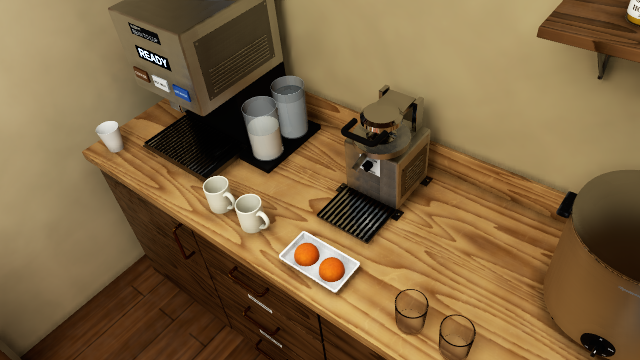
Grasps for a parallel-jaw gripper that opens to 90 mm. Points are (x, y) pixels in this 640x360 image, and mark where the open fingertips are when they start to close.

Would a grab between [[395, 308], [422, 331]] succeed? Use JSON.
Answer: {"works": true}

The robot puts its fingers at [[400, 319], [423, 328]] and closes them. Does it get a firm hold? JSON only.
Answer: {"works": false, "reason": "finger_hits_object"}

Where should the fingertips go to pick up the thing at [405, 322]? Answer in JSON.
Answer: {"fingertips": [[392, 317], [429, 319]]}

